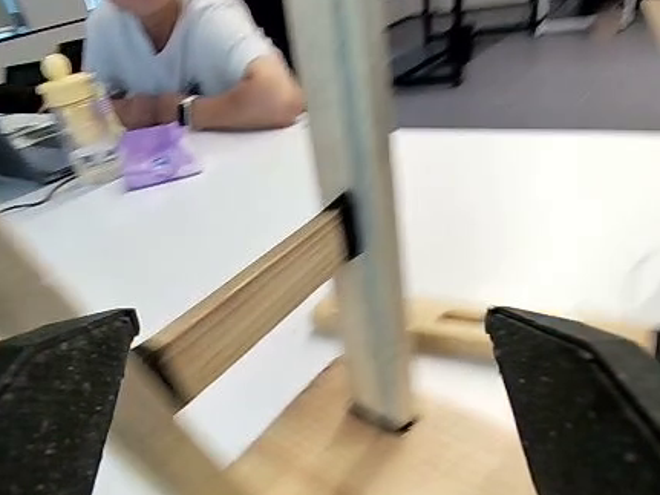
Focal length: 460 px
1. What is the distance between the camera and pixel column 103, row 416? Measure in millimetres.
Around 81 mm.
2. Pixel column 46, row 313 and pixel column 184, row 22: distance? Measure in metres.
roughly 0.925 m
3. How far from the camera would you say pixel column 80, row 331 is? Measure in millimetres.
Around 78 mm.
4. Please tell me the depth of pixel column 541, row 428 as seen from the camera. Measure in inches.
I'd say 3.1 in.
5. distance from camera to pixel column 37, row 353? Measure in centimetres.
6.5 cm from the camera.
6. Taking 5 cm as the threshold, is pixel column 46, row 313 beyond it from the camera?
Yep
